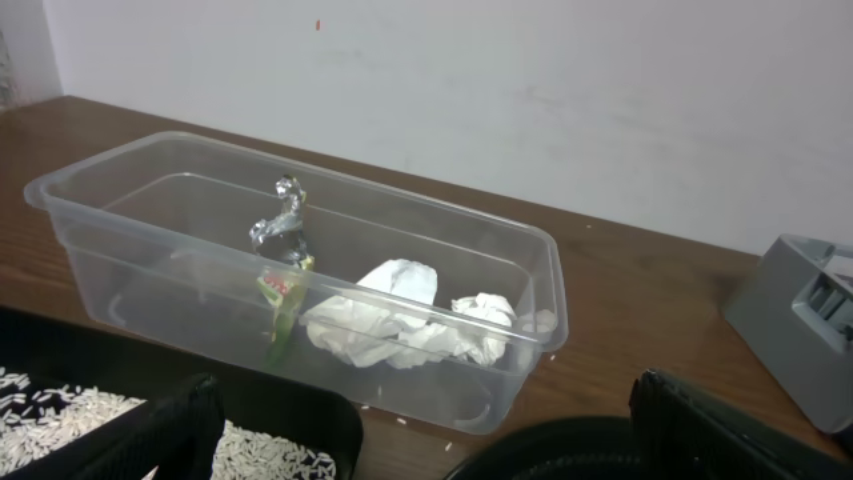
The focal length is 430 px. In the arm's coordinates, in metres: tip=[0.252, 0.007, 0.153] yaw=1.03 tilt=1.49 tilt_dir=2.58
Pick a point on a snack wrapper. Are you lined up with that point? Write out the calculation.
Snack wrapper: at (280, 287)
Spot straight below the gripper: below the picture
Offset right in the picture ≈ -0.063 m
Offset up in the picture ≈ 0.123 m
Picture right, in the arm's axes = (cos(yaw), sin(yaw)) = (cos(1.03), sin(1.03)) = (0.515, 0.857)
Picture up, in the arm's axes = (-sin(yaw), cos(yaw)) = (-0.857, 0.515)
Move = offset right × picture right + offset up × picture up = -0.063 × (0.515, 0.857) + 0.123 × (-0.857, 0.515) = (-0.138, 0.009) m
Goal = tip + move = (0.252, 0.007) + (-0.138, 0.009) = (0.114, 0.016) m
Distance to move = √((-0.138)² + 0.009²) = 0.138 m
Lined up (within 0.02 m)? 0.138 ≥ 0.02, so no
